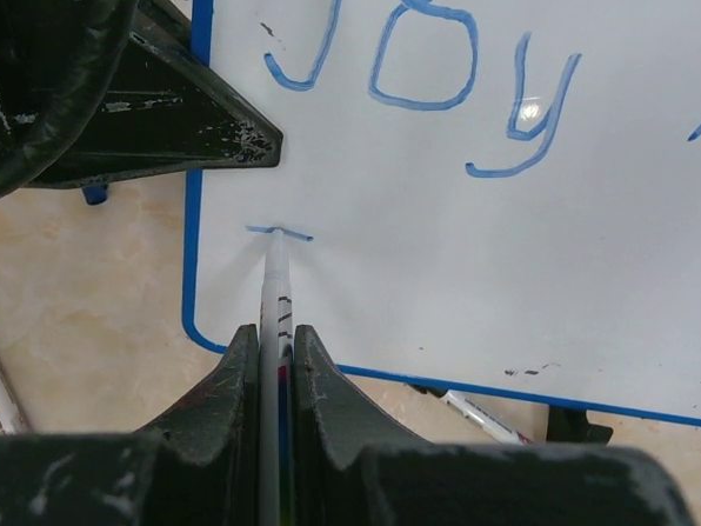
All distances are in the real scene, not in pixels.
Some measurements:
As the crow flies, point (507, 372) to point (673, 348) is 7.2cm.
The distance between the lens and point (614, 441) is 30.1cm.
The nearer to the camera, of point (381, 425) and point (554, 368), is point (381, 425).
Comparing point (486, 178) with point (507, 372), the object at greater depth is point (507, 372).
